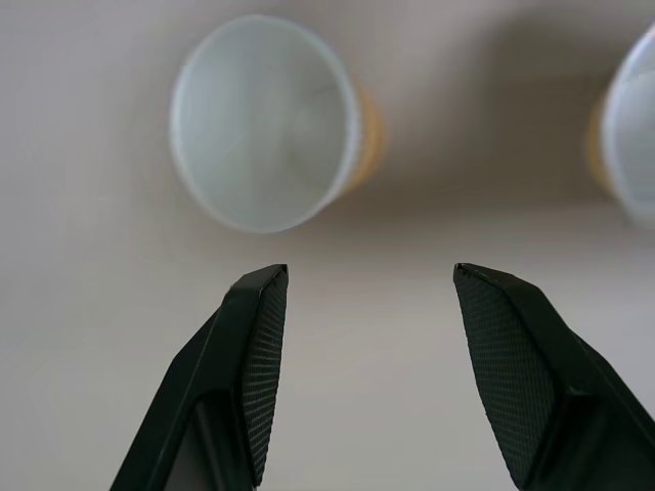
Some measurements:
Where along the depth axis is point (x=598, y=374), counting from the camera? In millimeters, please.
62 mm.
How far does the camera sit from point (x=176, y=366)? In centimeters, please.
6.6 cm.
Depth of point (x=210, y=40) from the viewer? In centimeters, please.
14.6 cm.
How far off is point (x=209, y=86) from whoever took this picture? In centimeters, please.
16.0 cm.
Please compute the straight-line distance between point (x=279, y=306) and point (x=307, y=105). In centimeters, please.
14.5 cm.
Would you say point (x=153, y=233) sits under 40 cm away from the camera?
Yes.
